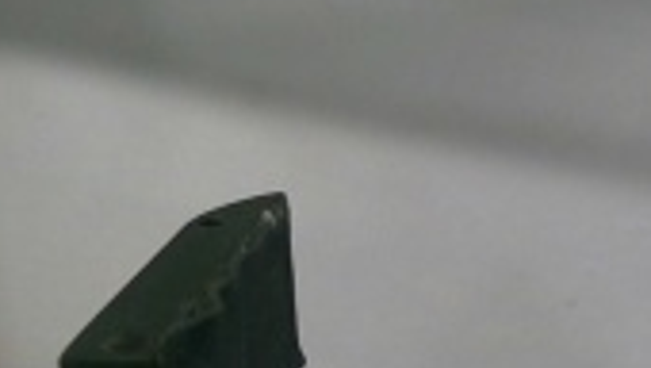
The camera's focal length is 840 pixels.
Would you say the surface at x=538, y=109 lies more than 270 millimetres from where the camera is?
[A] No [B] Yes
[A]
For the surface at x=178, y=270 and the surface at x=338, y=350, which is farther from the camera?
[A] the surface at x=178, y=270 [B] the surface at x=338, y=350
[B]
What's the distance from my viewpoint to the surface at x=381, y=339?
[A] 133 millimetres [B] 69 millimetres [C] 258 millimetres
[A]
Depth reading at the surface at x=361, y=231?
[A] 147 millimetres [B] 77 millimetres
[A]
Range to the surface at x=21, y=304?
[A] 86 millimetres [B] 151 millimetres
[B]
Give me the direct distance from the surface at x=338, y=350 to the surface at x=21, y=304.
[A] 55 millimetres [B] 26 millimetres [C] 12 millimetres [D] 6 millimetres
[A]
